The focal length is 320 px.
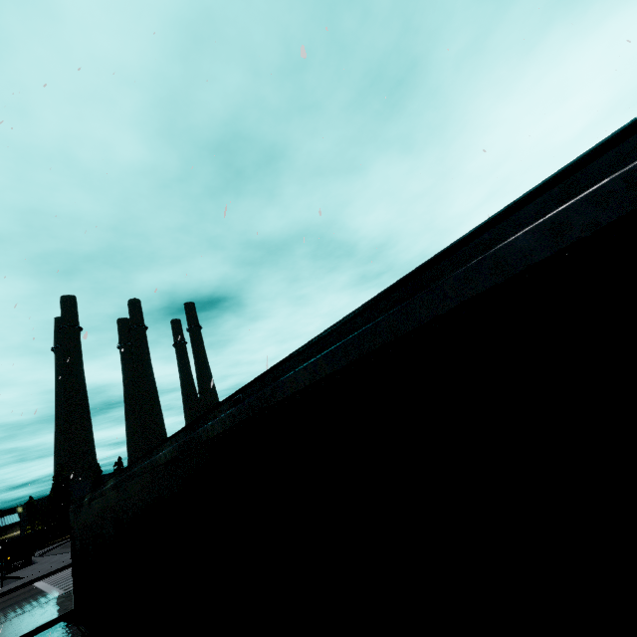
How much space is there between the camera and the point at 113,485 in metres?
5.18

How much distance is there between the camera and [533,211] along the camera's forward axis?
42.7 inches

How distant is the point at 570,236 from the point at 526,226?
154mm

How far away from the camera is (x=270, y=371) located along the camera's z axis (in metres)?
2.15

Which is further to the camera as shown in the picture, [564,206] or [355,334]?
[355,334]

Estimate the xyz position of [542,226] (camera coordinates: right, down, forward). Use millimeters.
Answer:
(722, -296, 1024)

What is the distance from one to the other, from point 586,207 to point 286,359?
156 cm

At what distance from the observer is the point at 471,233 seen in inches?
46.6

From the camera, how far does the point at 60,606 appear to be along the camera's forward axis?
13.9 m

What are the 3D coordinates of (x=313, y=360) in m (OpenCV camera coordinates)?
(-0.03, 0.24, 1.80)

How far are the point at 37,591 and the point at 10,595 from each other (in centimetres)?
517

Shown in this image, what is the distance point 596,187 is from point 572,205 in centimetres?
7

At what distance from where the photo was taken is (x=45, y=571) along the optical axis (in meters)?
28.0

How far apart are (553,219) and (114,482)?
648 cm

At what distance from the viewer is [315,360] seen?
5.86 feet

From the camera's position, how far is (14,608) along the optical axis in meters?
18.4

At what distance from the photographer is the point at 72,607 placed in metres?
13.0

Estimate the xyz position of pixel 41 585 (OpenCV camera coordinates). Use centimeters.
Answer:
(-2009, 1936, 2308)

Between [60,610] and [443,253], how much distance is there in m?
20.5
